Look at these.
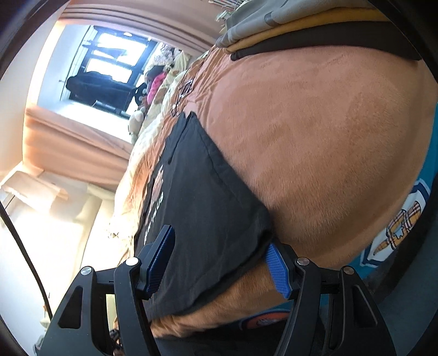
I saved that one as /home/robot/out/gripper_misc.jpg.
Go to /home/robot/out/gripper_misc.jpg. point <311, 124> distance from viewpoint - 0.101 metres
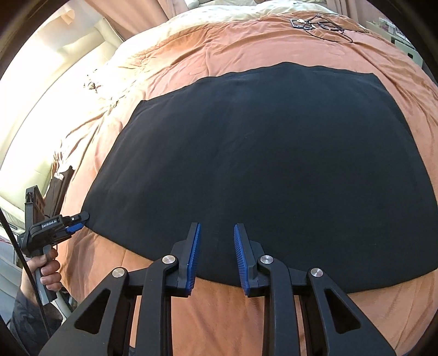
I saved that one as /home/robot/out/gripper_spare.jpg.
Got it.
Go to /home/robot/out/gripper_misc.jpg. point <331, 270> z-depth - 0.066 metres
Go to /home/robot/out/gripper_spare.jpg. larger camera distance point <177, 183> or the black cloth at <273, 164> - point <177, 183>
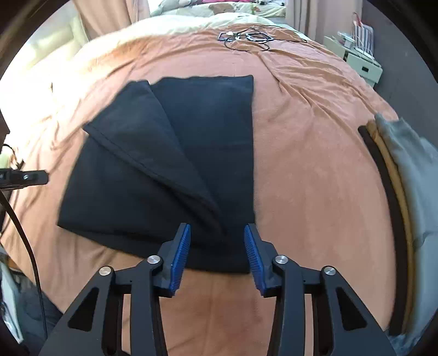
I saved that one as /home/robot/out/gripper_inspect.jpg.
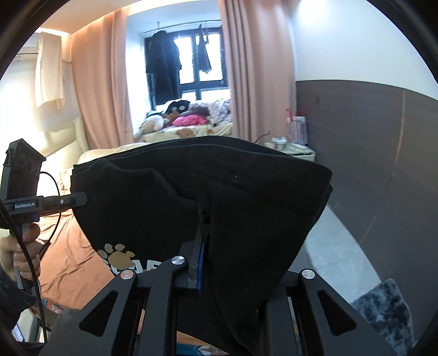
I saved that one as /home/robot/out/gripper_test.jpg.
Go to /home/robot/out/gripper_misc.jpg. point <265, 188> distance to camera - 0.119 metres
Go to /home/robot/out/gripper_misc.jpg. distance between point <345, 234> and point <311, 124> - 0.074 metres
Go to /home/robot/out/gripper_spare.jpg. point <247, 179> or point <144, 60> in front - point <247, 179>
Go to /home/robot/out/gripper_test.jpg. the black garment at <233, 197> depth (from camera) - 0.088 metres
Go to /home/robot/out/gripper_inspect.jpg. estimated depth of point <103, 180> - 0.217 metres
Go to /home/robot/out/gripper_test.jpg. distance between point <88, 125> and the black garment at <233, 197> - 2.223 metres
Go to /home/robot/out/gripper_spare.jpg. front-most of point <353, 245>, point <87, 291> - point <353, 245>
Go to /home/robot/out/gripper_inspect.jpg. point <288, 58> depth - 0.421 metres
